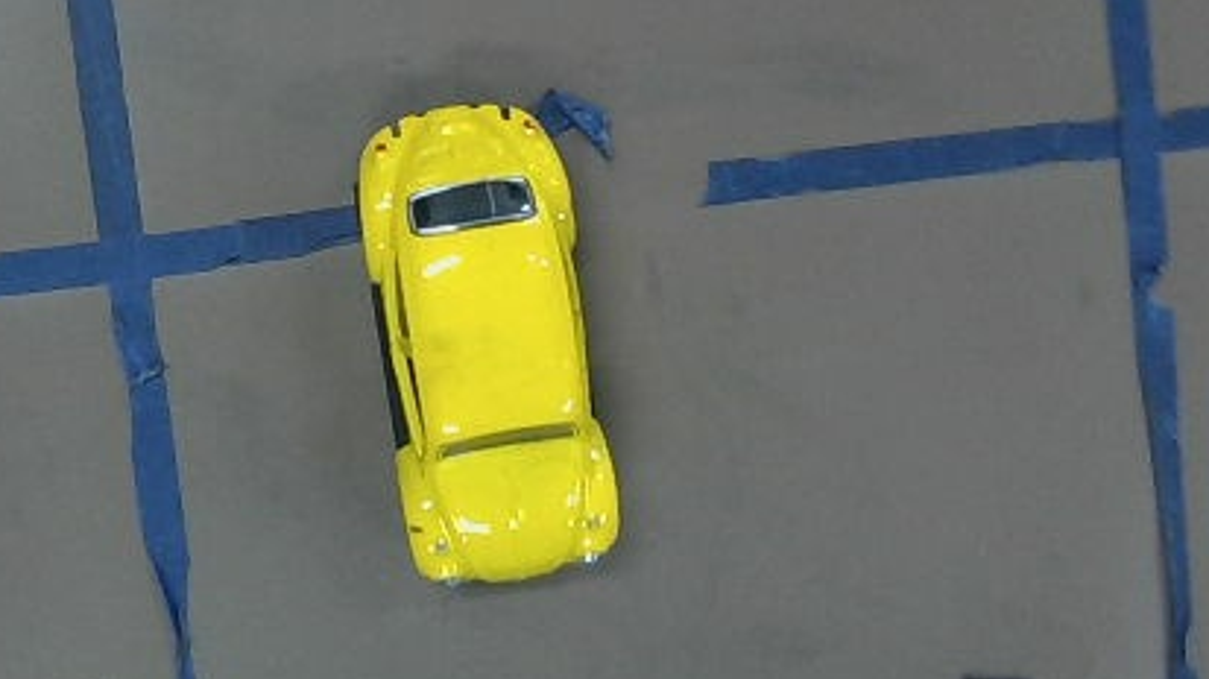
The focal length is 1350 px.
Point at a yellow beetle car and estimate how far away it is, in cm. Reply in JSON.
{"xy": [463, 191], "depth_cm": 28.5}
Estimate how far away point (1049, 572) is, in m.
0.327
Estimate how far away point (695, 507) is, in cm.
32.2
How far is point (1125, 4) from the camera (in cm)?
31.8
